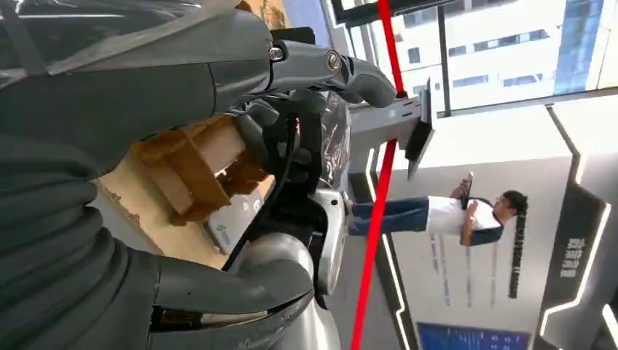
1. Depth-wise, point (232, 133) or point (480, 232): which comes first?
Point (232, 133) sits closer.
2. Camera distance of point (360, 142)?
Its depth is about 1.33 metres.
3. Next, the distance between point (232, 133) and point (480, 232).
Roughly 2.08 metres in a straight line.
